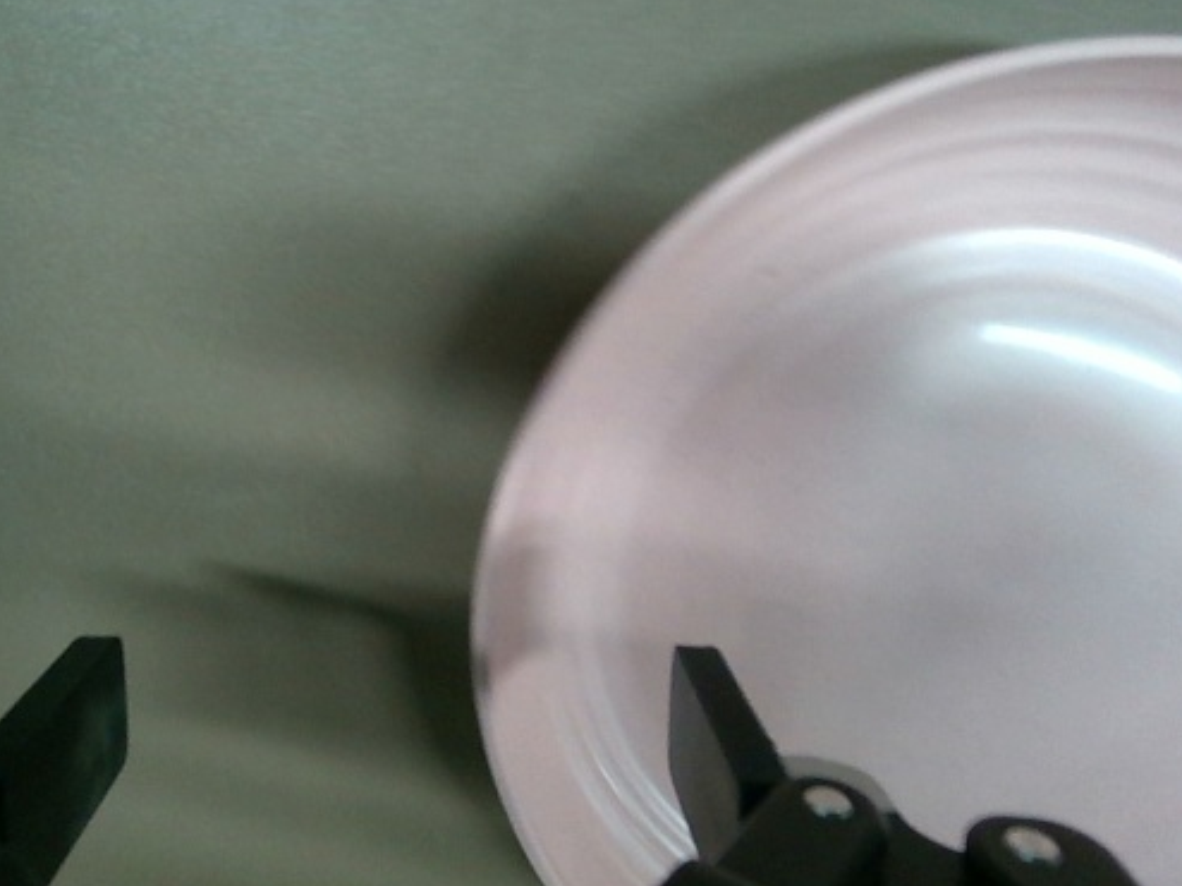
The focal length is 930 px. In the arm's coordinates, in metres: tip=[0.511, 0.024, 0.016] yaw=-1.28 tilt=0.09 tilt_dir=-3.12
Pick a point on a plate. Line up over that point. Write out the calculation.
Plate: pixel (872, 437)
Spot straight below the gripper: (408, 637)
Error right in the picture: about 0.088 m
Error up in the picture: about 0.040 m
Picture right, in the arm's axes = (cos(yaw), sin(yaw)) = (cos(-1.28), sin(-1.28)) = (0.287, -0.958)
Picture up, in the arm's axes = (-sin(yaw), cos(yaw)) = (0.958, 0.287)
Move = error right * picture right + error up * picture up = 0.088 * (0.287, -0.958) + 0.040 * (0.958, 0.287) = (0.064, -0.073) m
New position = tip + move = (0.511, 0.024) + (0.064, -0.073) = (0.575, -0.049) m
Distance to move = sqrt(0.064^2 + (-0.073)^2) = 0.097 m
Lined up before the move (within 0.02 m)? 0.097 >= 0.02, so no
